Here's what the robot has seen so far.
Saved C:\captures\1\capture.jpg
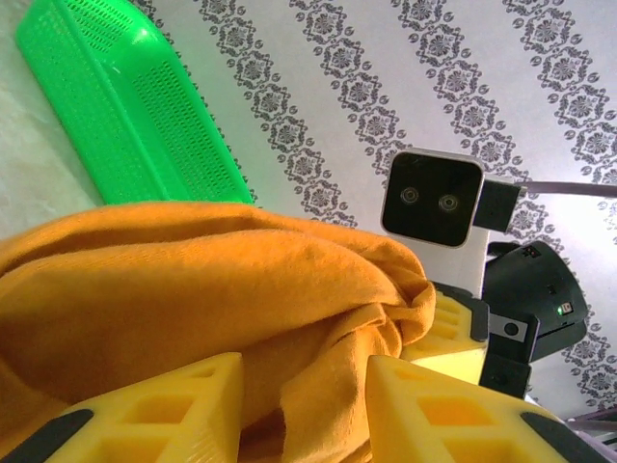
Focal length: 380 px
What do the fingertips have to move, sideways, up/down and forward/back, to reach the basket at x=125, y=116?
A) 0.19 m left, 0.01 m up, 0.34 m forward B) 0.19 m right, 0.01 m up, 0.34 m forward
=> A)
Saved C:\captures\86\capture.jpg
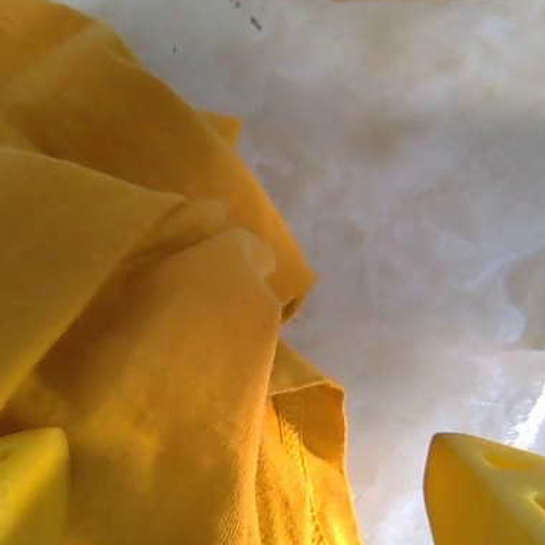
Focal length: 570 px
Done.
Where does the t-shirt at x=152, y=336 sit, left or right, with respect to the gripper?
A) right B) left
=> B)
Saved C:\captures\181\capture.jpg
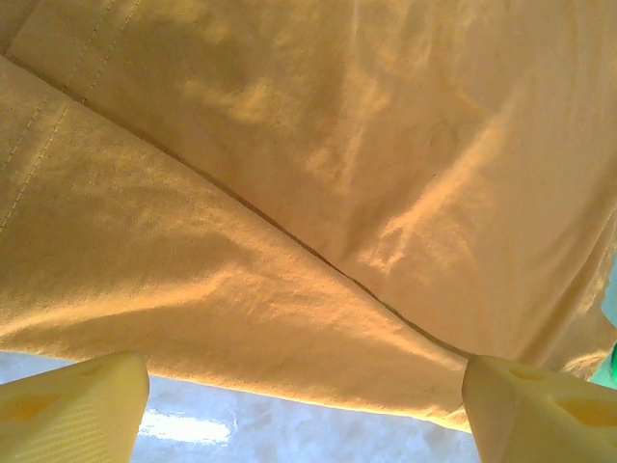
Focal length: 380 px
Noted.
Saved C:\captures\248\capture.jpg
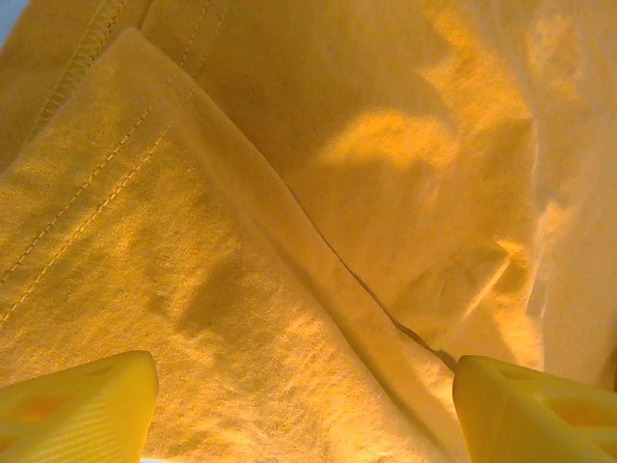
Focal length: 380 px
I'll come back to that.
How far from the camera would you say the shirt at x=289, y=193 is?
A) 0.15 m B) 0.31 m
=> A)
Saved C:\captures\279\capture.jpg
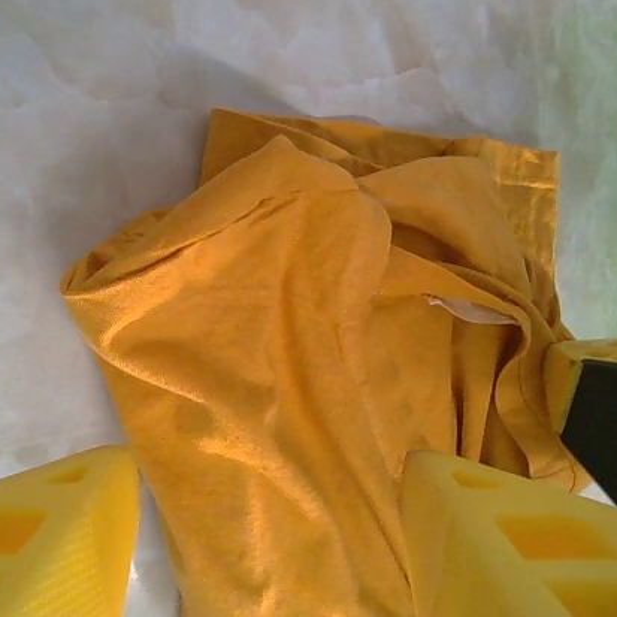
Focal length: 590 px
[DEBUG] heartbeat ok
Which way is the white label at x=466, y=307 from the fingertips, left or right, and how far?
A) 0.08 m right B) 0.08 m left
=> A)
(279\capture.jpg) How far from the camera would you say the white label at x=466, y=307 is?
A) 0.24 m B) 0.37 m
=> A)
